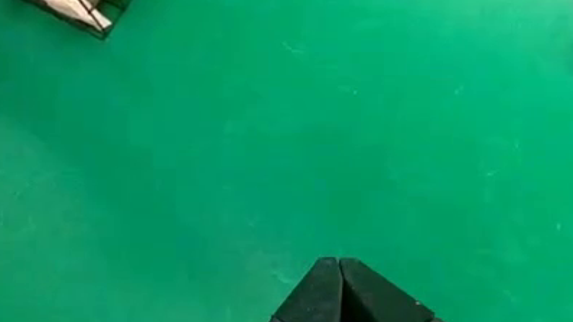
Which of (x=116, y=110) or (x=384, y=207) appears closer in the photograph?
(x=384, y=207)

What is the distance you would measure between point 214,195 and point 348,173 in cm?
10.2

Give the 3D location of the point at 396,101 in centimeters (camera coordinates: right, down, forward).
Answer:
(8.1, -4.3, 35.0)

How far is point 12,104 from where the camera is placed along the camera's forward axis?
42.9cm

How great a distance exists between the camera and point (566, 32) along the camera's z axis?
340 millimetres

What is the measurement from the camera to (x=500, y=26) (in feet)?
1.155

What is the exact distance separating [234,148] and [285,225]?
0.075 m

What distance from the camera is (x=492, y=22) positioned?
1.164 feet

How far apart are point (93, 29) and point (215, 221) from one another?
220 millimetres

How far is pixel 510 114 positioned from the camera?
12.91 inches

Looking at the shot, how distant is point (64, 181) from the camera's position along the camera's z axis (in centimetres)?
38.9

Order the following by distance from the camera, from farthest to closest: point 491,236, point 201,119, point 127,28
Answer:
point 127,28, point 201,119, point 491,236

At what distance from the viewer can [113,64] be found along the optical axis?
0.419 m

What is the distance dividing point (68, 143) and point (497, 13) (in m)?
0.358

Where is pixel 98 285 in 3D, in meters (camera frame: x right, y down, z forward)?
(-0.142, 0.094, 0.351)

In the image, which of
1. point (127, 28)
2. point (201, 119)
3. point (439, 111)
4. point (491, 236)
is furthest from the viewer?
point (127, 28)

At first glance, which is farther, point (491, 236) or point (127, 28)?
point (127, 28)

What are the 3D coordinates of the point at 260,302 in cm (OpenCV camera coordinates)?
(-1.8, 9.9, 32.0)

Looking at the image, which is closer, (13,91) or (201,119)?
(201,119)

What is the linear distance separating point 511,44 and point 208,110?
0.771ft

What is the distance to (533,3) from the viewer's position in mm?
353

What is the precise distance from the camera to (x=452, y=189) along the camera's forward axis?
12.55 inches

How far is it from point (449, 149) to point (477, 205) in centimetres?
4.4
